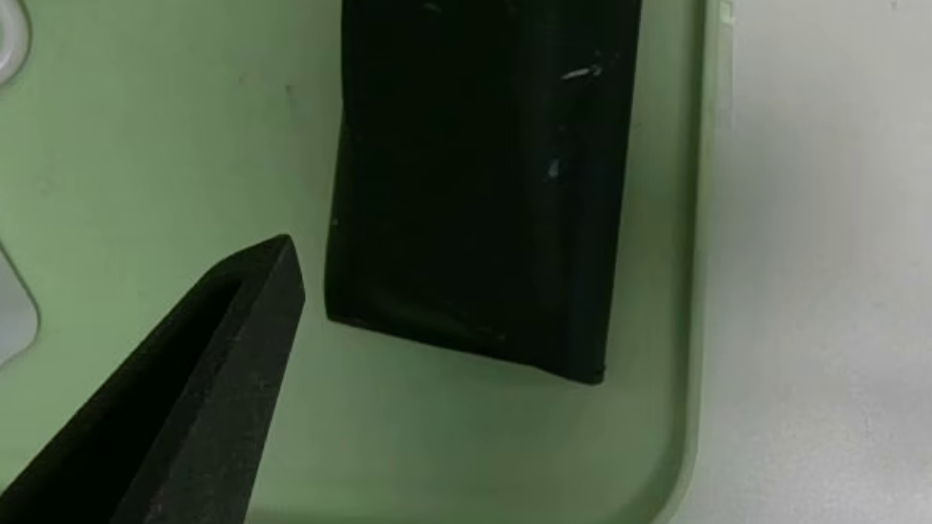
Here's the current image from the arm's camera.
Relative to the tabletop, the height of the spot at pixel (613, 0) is 3 cm.
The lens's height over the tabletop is 25 cm.
